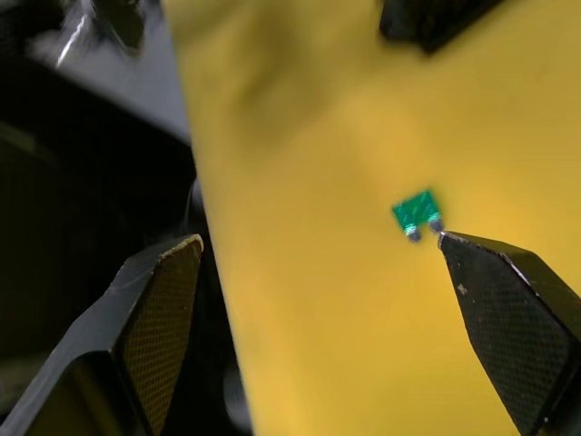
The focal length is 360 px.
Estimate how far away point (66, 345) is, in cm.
5.8
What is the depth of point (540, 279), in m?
0.067
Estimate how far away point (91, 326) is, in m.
0.061
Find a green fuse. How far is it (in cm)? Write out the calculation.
Location: (418, 211)
Edges: (400, 226), (437, 208)
Span in pixels = sqrt((437 - 400)^2 + (226 - 208)^2) = 41 px
Real span ≈ 1.7 cm
Distance = focal length * real span / span in pixels = 360 * 1.7 / 41 = 14.9 cm
